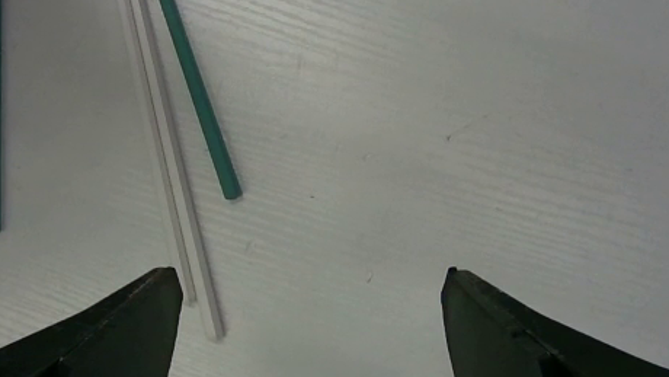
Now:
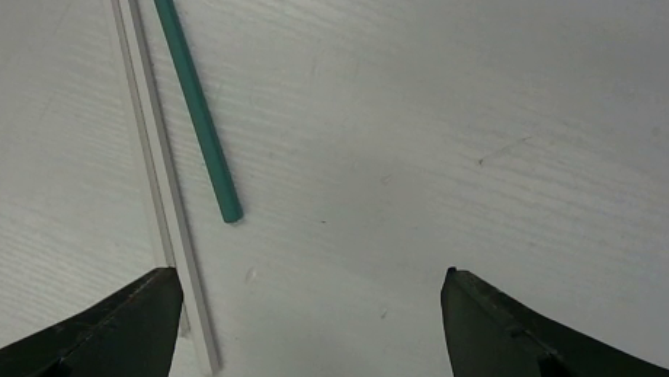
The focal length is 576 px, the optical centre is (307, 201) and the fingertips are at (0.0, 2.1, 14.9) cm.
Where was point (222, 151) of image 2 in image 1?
[222, 136]
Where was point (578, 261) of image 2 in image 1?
[541, 223]
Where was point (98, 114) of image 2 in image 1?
[116, 112]
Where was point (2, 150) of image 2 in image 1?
[33, 145]
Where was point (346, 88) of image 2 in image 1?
[328, 79]
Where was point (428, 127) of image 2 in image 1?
[400, 110]
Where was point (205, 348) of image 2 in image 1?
[210, 314]
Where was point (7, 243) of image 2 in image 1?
[37, 227]
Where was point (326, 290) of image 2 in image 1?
[317, 258]
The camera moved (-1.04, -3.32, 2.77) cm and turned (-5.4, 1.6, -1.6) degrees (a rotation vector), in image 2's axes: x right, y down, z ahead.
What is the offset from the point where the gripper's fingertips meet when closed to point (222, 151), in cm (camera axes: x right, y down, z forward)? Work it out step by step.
Match in image 1: (222, 136)
Lens distortion: small
Without the rotation = (222, 136) rotated by (5.4, -1.6, 1.6) degrees = (207, 77)
Disparity in y = 77 - 151 = -74 px
Pixels from centre = 77 - 201 = -124 px
Depth = (focal length × move down - pixels from centre × move ahead) / disparity = (576 × (-3.32) - (-124) × 2.77) / (-74) = (-1912.32 - (-343.48)) / (-74) = -1568.84 / (-74) = 21.2 cm
Right of the camera = (x - centre x) × depth / focal length = (222 - 307) × 21.2 / 576 = -3.1 cm
Down from the camera = (y - centre y) × depth / focal length = (151 - 201) × 21.2 / 576 = -1.8 cm
From the fingertips = (right, down, depth) - fingertips = (-3.1, -1.8, 21.2) - (0.0, 2.1, 14.9) = (-3.1, -3.9, 6.3) cm
Would the fingertips close on that exact spot? no
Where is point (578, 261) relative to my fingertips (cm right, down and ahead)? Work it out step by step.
Match in image 1: (541, 223)
Lens distortion: small
Without the rotation = (541, 223) rotated by (5.4, -1.6, 1.6) degrees = (523, 175)
Disparity in y = 175 - 261 = -86 px
Pixels from centre = 175 - 201 = -26 px
Depth = (focal length × move down - pixels from centre × move ahead) / disparity = (576 × (-3.32) - (-26) × 2.77) / (-86) = (-1912.32 - (-72.02)) / (-86) = -1840.3 / (-86) = 21.4 cm
Right of the camera = (x - centre x) × depth / focal length = (578 - 307) × 21.4 / 576 = 10.1 cm
Down from the camera = (y - centre y) × depth / focal length = (261 - 201) × 21.4 / 576 = 2.2 cm
From the fingertips = (right, down, depth) - fingertips = (10.1, 2.2, 21.4) - (0.0, 2.1, 14.9) = (10.1, 0.1, 6.5) cm
Would the fingertips close on that exact spot? no
